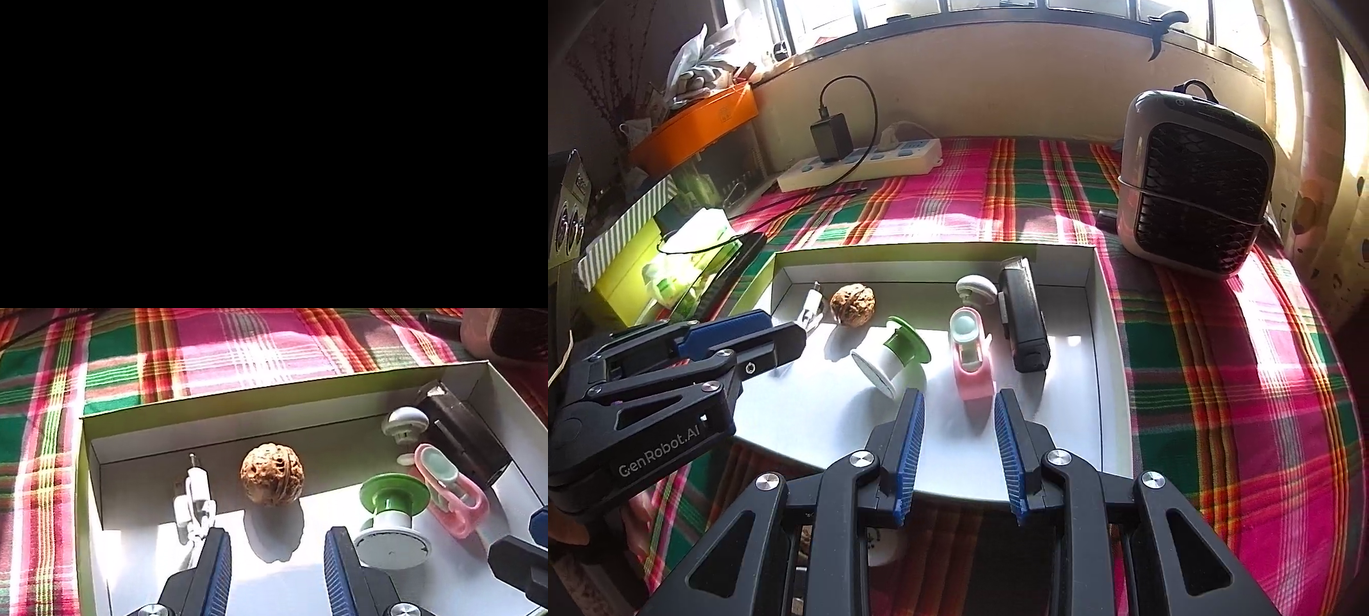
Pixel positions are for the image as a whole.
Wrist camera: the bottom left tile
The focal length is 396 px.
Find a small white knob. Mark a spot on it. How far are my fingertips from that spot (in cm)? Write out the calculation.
Where the fingertips would meet: at (275, 540), depth ≈ 13.1 cm
Small white knob: at (407, 426), depth ≈ 20.2 cm
Ahead = object depth − fingertip depth = 20.2 − 13.1 = 7.1 cm
Right of the fingertips ≈ 7.0 cm
Down from the fingertips ≈ -4.1 cm
Total distance = √(ahead² + right² + down²) = √(7.1² + 7.0² + (-4.1)²) = 10.8 cm
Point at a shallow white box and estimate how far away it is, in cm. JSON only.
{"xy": [489, 388], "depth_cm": 23.0}
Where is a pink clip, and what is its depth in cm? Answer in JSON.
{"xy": [448, 496], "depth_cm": 17.5}
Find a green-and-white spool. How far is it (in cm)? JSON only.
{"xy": [393, 518], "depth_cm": 15.6}
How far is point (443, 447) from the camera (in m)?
0.204
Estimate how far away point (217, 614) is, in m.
0.090
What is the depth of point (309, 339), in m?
0.281
